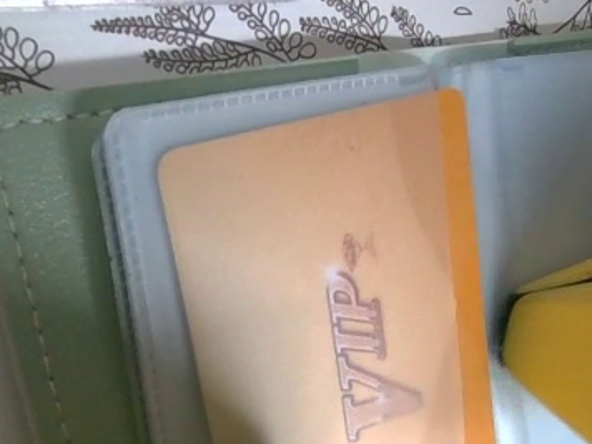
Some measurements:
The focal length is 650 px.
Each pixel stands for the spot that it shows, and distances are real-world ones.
the spot at pixel [464, 15] to the spot at pixel [386, 358] dist: 6.8 cm
distance camera to the spot at pixel [464, 15]: 12.7 cm
viewer distance to the spot at pixel [386, 358]: 10.3 cm
the spot at pixel [236, 241] → the spot at pixel [373, 300] length: 2.6 cm
distance the spot at pixel [370, 155] to the spot at pixel [40, 88]: 4.7 cm
the spot at pixel [463, 190] camera range: 10.9 cm
the spot at pixel [373, 300] observed depth: 10.0 cm
